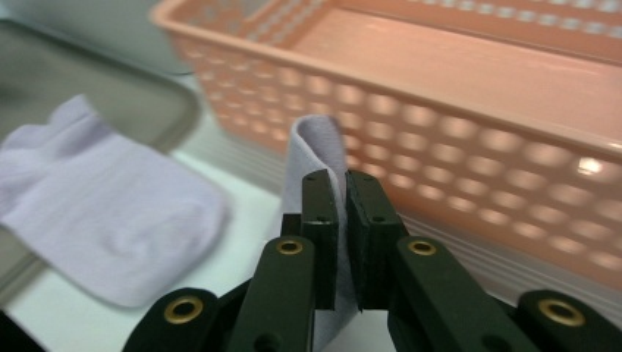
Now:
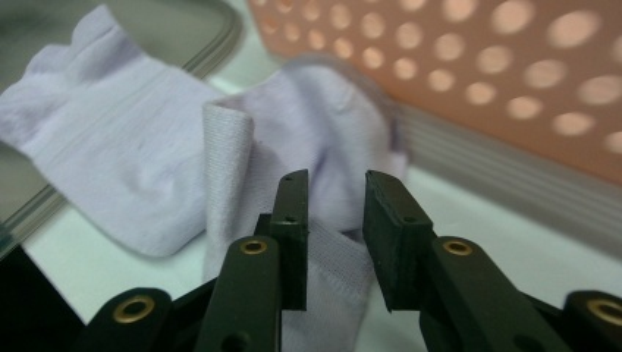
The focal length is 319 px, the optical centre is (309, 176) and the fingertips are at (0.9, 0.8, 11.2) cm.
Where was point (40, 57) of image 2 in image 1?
[17, 135]
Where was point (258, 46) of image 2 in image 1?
[214, 124]
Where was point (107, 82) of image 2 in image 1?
[82, 158]
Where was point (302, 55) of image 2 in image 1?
[249, 135]
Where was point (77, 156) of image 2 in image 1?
[58, 226]
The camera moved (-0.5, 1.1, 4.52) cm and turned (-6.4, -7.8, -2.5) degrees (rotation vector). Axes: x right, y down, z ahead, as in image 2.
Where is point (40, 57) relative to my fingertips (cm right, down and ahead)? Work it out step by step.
Match in image 1: (17, 135)
Lens distortion: small
With the camera's turn undone = (17, 135) rotated by (6.4, 7.8, 2.5) degrees = (86, 93)
Parallax in x = 86 − 40 = 46 px
Pixels from centre = 86 − 309 = -223 px
Depth = (focal length × move right − pixels from centre × move ahead) / parallax = (319 × (-0.5) − (-223) × 4.52) / 46 = (-159.5 − (-1007.96)) / 46 = 848.46 / 46 = 18.4 cm
Right of the camera ≈ -15.7 cm
Down from the camera ≈ -7.0 cm
Offset = (right, down, depth) − fingertips = (-15.7, -7.0, 18.4) − (0.9, 0.8, 11.2) = (-16.6, -7.8, 7.2) cm
Between the fingers? no
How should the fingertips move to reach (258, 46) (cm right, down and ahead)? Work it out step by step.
Match in image 1: (214, 124)
Lens distortion: small
With the camera's turn undone = (214, 124) rotated by (6.4, 7.8, 2.5) degrees = (261, 86)
Parallax in y = 86 − 46 = 40 px
Pixels from centre = 86 − 176 = -90 px
Depth = (focal length × move down − pixels from centre × move ahead) / parallax = (319 × 1.1 − (-90) × 4.52) / 40 = (350.9 − (-406.8)) / 40 = 757.7 / 40 = 18.9 cm
Right of the camera = (x − centre x) × depth / focal length = (258 − 309) × 18.9 / 319 = -3.0 cm
Down from the camera = (y − centre y) × depth / focal length = (46 − 176) × 18.9 / 319 = -7.7 cm
Offset = (right, down, depth) − fingertips = (-3.0, -7.7, 18.9) − (0.9, 0.8, 11.2) = (-3.9, -8.5, 7.7) cm
Between the fingers? no
